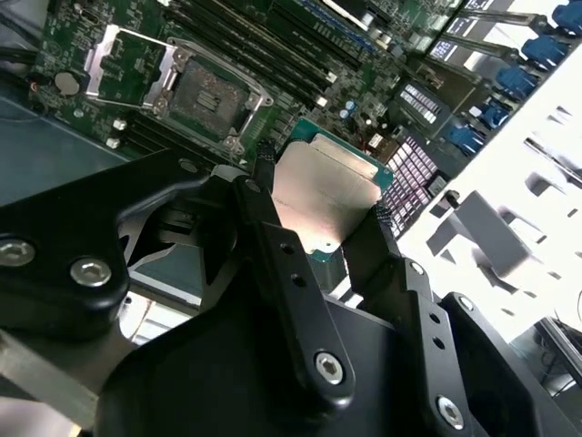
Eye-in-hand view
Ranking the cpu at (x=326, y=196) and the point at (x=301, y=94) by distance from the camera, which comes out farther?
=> point at (x=301, y=94)
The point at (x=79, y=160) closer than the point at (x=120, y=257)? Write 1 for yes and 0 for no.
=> 0
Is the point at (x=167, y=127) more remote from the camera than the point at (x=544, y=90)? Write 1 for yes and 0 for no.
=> 1
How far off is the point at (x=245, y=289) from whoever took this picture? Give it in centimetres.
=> 8
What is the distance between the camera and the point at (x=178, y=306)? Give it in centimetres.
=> 26
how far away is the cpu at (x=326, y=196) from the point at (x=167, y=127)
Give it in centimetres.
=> 25
